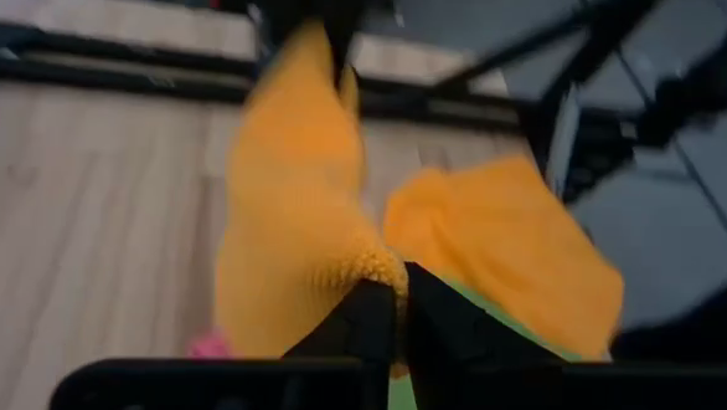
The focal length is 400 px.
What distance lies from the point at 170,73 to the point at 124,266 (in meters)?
0.27

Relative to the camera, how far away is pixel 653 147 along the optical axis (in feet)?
2.31

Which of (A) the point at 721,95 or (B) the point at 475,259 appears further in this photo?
(A) the point at 721,95

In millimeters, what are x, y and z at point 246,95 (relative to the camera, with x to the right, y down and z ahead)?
(-154, -144, 530)

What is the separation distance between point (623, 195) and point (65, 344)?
228.0 cm

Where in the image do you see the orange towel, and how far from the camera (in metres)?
[366, 271], 0.095 metres

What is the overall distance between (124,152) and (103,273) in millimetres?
148

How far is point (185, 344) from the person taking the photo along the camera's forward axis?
36.3 cm

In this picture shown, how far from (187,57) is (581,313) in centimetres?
59.7

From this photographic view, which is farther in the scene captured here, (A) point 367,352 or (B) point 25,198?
(B) point 25,198

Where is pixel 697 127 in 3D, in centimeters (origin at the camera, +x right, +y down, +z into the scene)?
(55.6, -12.9, 65.9)

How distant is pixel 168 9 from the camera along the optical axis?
598mm

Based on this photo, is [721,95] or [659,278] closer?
[721,95]

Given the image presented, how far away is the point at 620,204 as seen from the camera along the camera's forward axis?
1.96 m

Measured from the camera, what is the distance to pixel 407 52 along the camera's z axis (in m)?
0.69

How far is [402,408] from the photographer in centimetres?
35.5

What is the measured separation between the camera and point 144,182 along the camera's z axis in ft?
1.45

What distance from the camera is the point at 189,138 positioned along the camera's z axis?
48.7 cm
